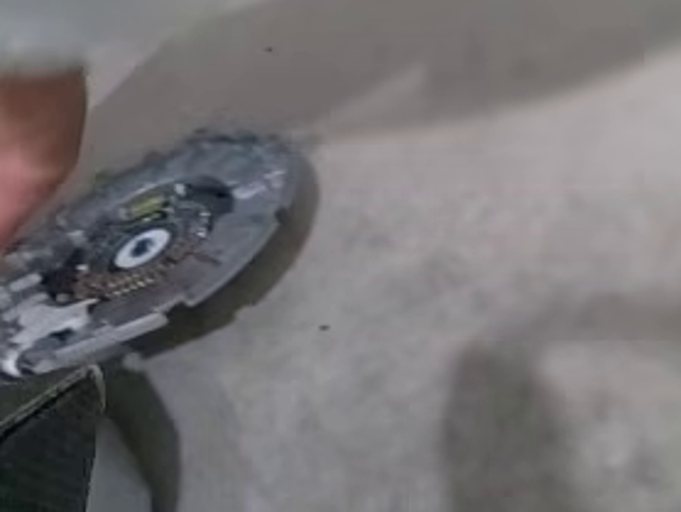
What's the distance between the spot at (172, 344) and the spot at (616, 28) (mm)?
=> 130mm
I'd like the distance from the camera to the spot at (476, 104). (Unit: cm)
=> 22.9cm
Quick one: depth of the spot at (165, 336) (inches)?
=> 9.8in
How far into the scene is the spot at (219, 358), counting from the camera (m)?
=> 0.232m
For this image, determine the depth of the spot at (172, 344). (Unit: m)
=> 0.245m
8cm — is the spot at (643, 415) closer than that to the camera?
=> no
